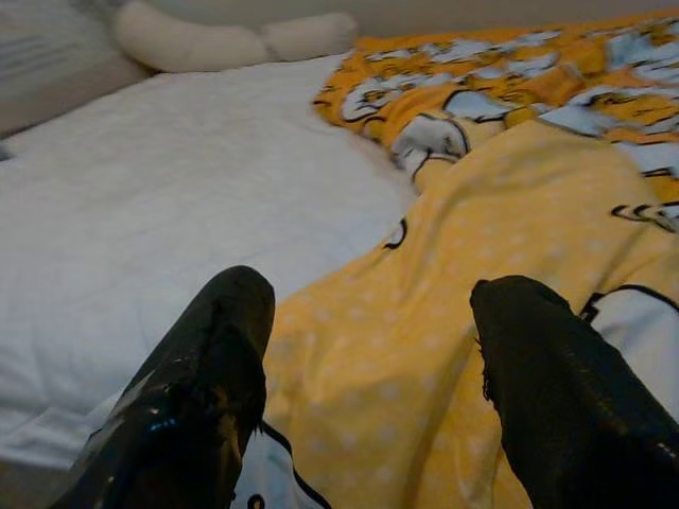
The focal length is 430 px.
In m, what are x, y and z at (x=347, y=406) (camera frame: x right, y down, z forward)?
(0.004, 0.101, 0.279)

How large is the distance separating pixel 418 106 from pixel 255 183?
0.236 m

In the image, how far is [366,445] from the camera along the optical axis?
0.272 metres

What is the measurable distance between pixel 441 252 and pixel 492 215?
0.175ft

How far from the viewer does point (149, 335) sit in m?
0.386

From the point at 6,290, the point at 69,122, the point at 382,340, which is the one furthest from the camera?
the point at 69,122

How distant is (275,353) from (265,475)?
0.279 ft

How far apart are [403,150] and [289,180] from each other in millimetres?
158

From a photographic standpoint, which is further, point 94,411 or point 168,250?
point 168,250

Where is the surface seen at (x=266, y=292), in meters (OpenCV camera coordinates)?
(-0.018, 0.010, 0.106)

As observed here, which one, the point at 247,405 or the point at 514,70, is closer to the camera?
the point at 247,405

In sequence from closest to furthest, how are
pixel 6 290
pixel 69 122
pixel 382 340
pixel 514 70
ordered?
pixel 382 340 → pixel 6 290 → pixel 514 70 → pixel 69 122

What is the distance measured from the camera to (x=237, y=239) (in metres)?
0.476

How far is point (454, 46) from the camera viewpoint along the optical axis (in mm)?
1051

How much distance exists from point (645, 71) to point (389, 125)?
1.565 ft

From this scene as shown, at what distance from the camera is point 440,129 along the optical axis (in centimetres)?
47.2

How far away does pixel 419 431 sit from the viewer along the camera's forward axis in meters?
0.265

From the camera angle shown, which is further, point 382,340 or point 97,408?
point 97,408

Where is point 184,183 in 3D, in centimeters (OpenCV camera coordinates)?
(-22.7, -9.5, 62.3)

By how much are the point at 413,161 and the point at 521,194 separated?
15.3 cm

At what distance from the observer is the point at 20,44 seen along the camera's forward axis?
39.56 inches

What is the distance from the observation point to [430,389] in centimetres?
26.6

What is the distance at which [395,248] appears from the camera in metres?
0.376
